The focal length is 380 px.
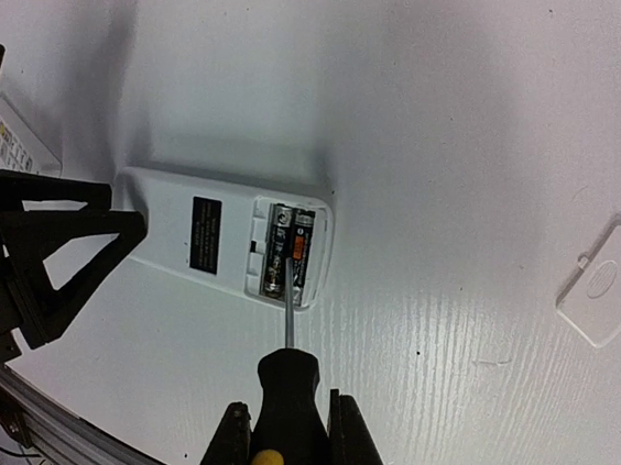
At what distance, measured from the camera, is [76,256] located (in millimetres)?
251

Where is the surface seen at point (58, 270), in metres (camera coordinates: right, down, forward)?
(-0.206, 0.033, 0.263)

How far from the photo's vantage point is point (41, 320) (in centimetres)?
14.5

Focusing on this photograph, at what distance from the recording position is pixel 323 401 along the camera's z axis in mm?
194

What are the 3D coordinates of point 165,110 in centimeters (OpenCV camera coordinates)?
(-8.4, -7.1, 20.1)

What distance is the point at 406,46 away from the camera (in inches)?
6.00

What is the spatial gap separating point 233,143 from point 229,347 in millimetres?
115

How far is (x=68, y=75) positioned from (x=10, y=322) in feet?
0.644

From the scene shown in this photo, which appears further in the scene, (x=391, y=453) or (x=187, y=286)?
(x=187, y=286)

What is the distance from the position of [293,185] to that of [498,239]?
98 millimetres

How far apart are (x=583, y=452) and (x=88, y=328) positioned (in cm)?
34.6

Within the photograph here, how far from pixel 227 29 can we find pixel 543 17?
159 mm

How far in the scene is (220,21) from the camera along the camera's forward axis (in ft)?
0.595

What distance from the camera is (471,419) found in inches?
6.55

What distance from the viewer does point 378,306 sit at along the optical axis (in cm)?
17.5

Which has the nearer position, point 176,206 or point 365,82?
point 365,82

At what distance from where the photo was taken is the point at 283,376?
94 millimetres

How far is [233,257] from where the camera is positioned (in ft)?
0.585

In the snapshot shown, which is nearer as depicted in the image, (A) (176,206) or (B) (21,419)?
(A) (176,206)

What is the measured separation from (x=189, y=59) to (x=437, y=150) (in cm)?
14.2

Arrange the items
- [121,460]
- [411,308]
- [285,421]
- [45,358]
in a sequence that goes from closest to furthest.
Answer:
[285,421], [411,308], [121,460], [45,358]

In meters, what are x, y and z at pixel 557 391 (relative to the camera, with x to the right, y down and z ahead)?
(0.123, 0.079, 0.149)

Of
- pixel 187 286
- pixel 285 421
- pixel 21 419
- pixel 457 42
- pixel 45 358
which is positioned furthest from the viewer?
pixel 21 419
